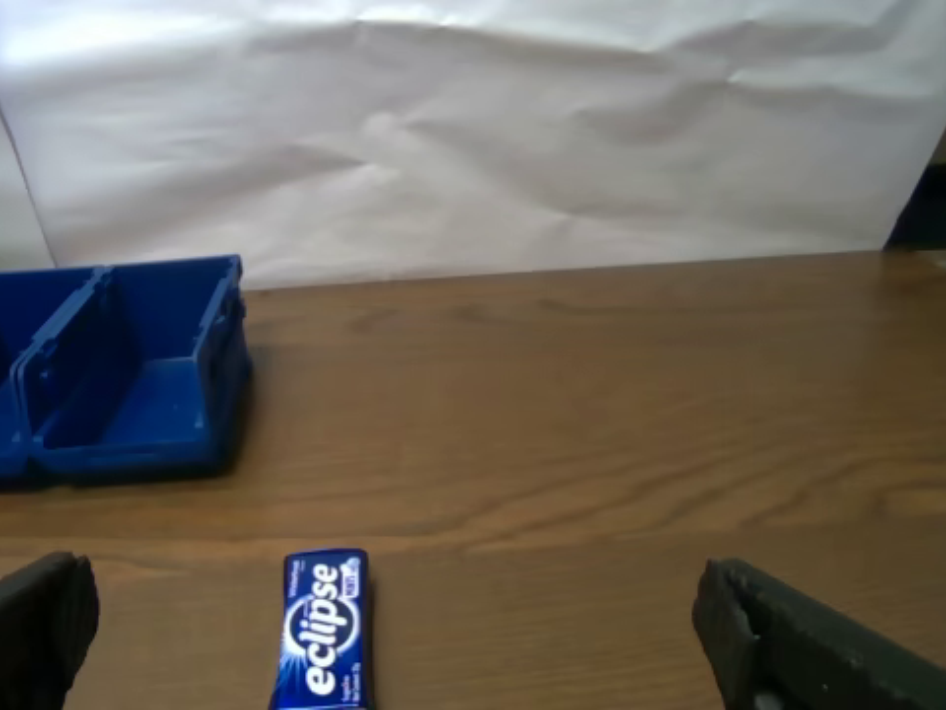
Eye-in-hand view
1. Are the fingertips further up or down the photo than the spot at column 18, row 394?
The fingertips are further down in the photo.
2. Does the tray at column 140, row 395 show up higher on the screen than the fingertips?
Yes.
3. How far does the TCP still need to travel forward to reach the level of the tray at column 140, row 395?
Something like 10.9 inches.
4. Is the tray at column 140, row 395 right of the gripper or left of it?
I'd say left.
